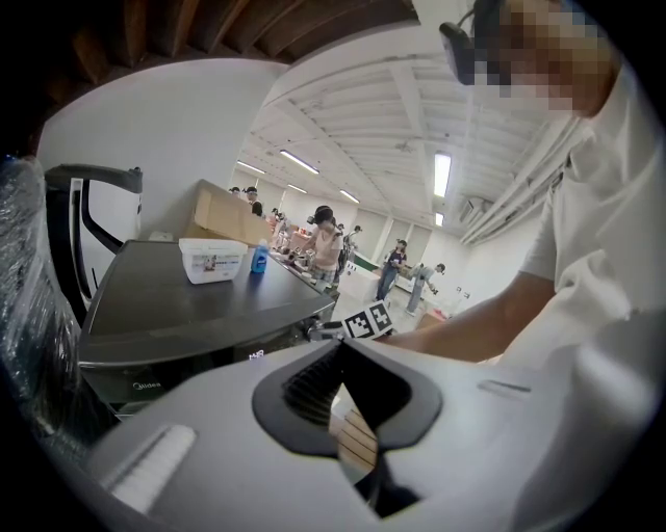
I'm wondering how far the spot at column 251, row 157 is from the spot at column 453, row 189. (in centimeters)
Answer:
545.0 cm.
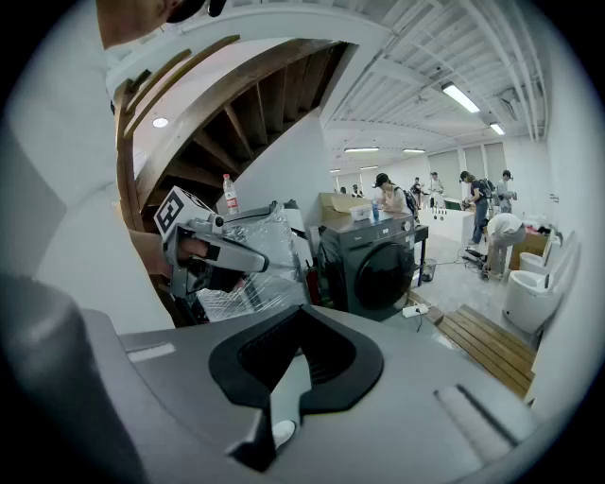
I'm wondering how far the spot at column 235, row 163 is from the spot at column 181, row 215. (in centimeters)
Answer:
189.5 cm.
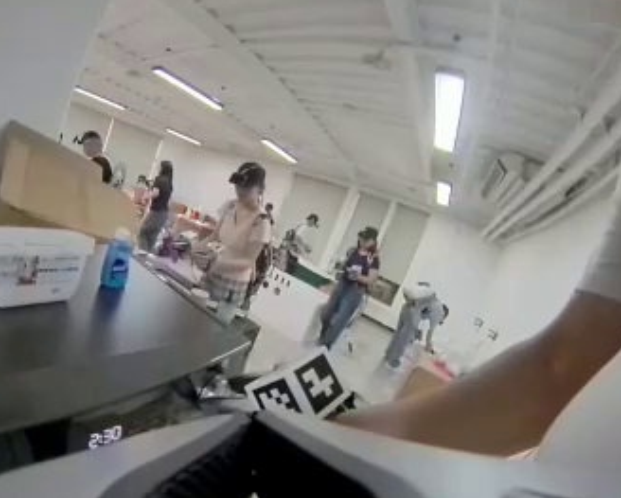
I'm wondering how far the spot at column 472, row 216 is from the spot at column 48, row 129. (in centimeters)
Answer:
534.5 cm.
